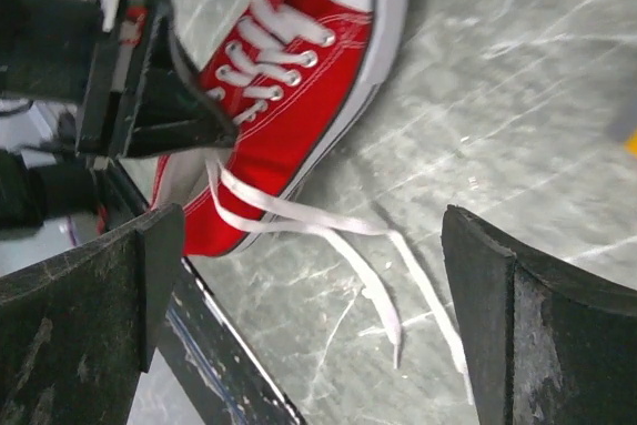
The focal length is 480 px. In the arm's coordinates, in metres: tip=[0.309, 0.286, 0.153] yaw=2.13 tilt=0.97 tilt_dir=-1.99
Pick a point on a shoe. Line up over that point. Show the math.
Shoe: pixel (295, 103)
Spot straight below the gripper: (488, 167)
Error right in the picture ~ -0.103 m
Error up in the picture ~ 0.034 m
Picture right, in the arm's axes = (cos(yaw), sin(yaw)) = (cos(2.13), sin(2.13)) = (-0.531, 0.848)
Picture up, in the arm's axes = (-sin(yaw), cos(yaw)) = (-0.848, -0.531)
Move = error right * picture right + error up * picture up = -0.103 * (-0.531, 0.848) + 0.034 * (-0.848, -0.531) = (0.026, -0.105) m
New position = tip + move = (0.309, 0.286) + (0.026, -0.105) = (0.335, 0.181) m
Distance to move = sqrt(0.026**2 + (-0.105)**2) = 0.108 m
Already lined up (within 0.02 m)? 0.108 >= 0.02, so no
